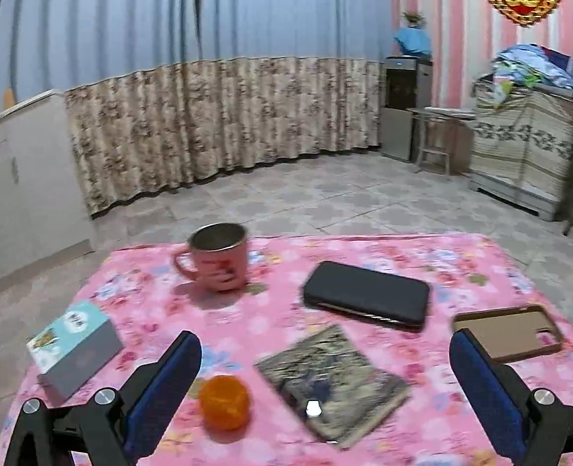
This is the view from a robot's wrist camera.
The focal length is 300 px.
What distance is the spot at pixel column 330, row 27 from the camera at?
2.28 metres
I'd like the distance from the camera to the spot at pixel column 285, row 74.
2.33 metres
what depth is the spot at pixel column 400, row 64 at
2.38 metres
the depth at the spot at pixel column 401, row 171?
2.40 metres
What depth does the camera see the spot at pixel column 382, row 398 at?
0.22 metres
